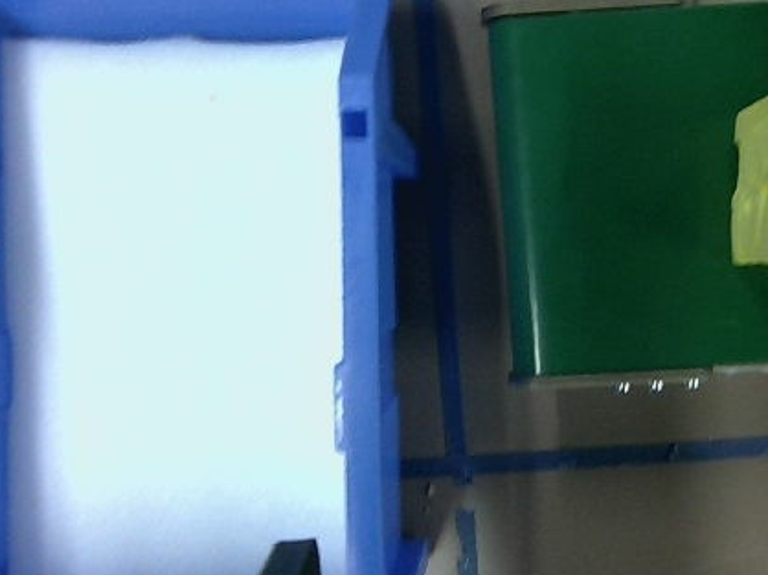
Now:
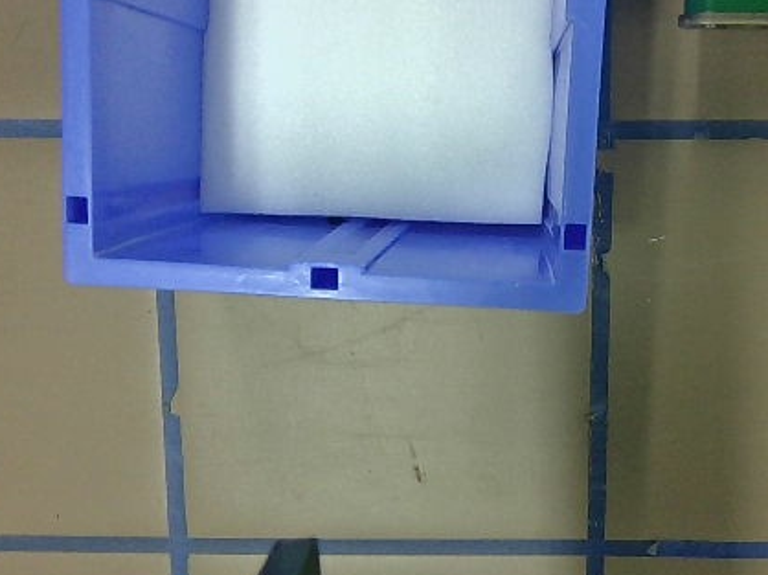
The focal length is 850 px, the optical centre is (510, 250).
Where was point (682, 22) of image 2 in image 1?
[511, 382]
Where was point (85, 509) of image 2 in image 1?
out of view
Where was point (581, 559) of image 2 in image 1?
out of view
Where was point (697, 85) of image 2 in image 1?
[556, 411]
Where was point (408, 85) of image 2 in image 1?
[230, 449]
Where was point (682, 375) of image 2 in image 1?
out of view
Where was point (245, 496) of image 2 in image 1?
out of view
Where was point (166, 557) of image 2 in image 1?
out of view
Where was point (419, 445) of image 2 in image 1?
out of view
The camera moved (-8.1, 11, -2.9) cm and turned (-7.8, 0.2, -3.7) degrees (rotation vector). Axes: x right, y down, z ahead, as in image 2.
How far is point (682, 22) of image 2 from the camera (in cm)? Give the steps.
Same point in image 1: (511, 382)
Lens distortion: small
With the camera's turn undone = (511, 382) rotated by (7.8, -0.2, 3.7) degrees = (503, 265)
Disparity in y = 265 − 22 = 243 px
Pixels from centre = 265 − 250 = 15 px
Depth = (focal length × move down − pixels from centre × move ahead) ÷ disparity = (850 × 11 − 15 × (-2.9)) ÷ 243 = (9350 − (-43.5)) ÷ 243 = 9393.5 ÷ 243 = 38.7 cm
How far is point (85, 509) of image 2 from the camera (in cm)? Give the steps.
Same point in image 1: out of view, so can't triangulate
Depth ≈ 49.5 cm
